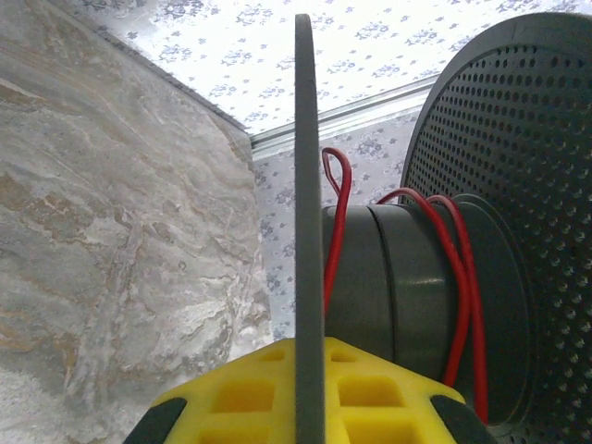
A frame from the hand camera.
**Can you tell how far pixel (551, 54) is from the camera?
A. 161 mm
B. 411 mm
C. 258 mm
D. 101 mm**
D

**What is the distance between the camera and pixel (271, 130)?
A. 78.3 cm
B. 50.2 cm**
A

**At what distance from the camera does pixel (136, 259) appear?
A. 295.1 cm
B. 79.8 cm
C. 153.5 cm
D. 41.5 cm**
D

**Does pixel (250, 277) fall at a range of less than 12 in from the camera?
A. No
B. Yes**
A

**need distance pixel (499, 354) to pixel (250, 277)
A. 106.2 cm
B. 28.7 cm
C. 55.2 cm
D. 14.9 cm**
C

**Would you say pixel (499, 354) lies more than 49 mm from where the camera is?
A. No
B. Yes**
B

